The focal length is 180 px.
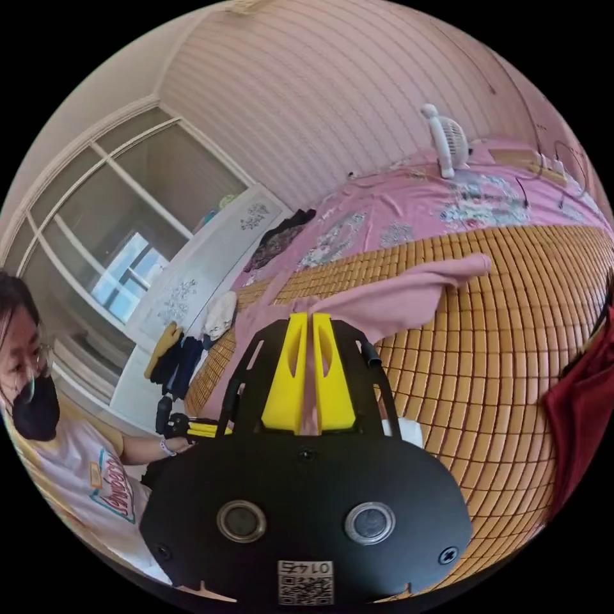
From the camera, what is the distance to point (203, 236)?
1.21m

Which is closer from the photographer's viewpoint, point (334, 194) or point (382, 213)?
point (382, 213)

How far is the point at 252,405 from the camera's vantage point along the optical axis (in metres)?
0.06

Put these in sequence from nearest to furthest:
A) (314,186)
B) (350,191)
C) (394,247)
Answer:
(394,247) < (350,191) < (314,186)

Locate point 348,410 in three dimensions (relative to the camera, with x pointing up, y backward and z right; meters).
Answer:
(-0.037, -0.061, 0.015)

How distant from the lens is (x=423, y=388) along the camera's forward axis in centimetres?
22.3

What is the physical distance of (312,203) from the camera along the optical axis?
1.41 m

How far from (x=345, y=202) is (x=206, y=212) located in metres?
1.29

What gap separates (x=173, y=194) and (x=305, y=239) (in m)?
1.38

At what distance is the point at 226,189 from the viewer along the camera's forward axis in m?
1.41

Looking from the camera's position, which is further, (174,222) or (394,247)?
(174,222)

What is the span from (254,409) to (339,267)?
54.3 centimetres

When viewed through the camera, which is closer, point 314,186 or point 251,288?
point 251,288

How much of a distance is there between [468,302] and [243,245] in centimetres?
152.7

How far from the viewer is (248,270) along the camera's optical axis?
4.167 ft

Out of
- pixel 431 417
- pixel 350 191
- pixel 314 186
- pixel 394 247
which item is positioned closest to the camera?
pixel 431 417

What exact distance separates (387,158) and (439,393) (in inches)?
56.45

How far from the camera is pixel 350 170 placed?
1.11 m

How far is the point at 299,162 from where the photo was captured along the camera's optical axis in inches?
46.75

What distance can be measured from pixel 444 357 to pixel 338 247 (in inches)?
21.32

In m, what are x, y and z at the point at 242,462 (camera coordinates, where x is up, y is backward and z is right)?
(-0.044, -0.040, -0.020)

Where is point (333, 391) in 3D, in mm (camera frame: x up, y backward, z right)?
(-32, -68, 9)

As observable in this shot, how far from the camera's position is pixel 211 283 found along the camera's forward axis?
1.24 meters
